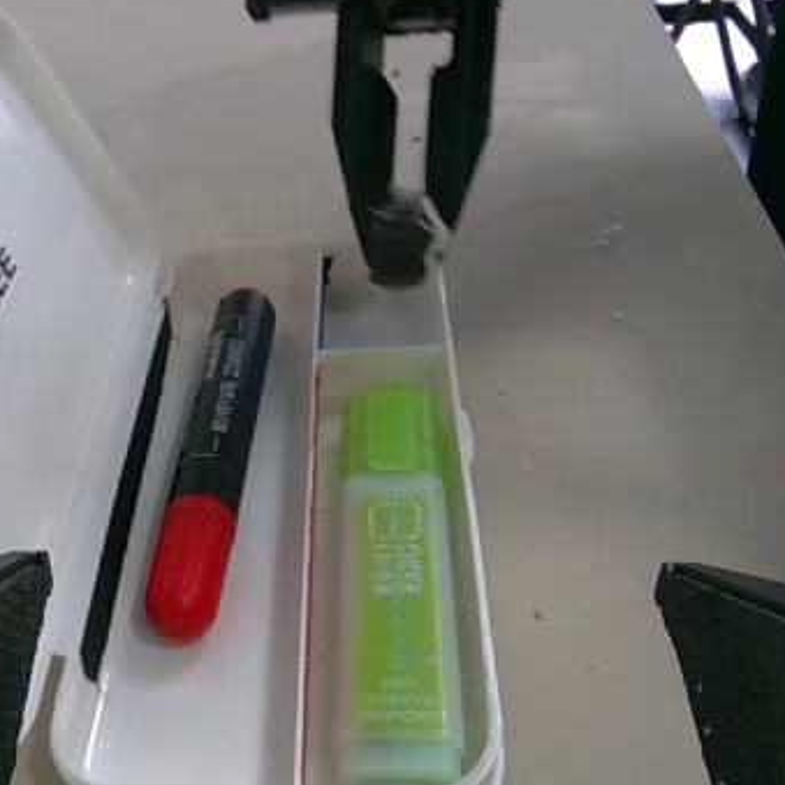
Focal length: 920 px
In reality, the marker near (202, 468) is 0.7 inches wide.
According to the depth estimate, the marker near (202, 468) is 8.6 inches from the camera.
